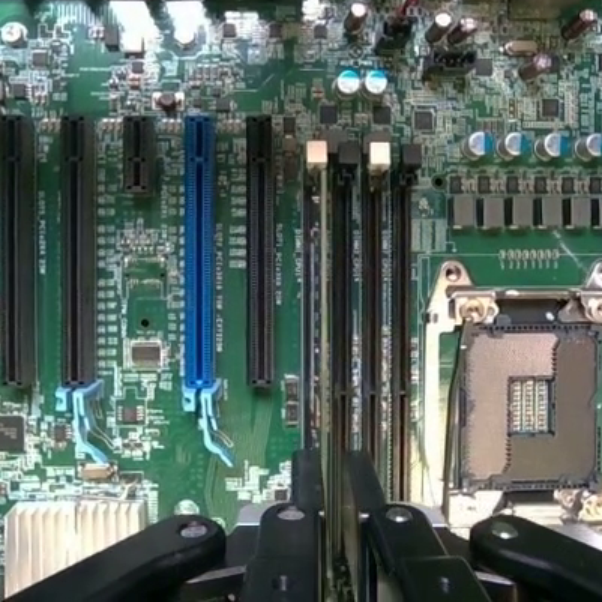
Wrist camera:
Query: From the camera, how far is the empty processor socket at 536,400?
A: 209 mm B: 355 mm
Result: A
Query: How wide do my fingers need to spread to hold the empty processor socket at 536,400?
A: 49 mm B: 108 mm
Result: A
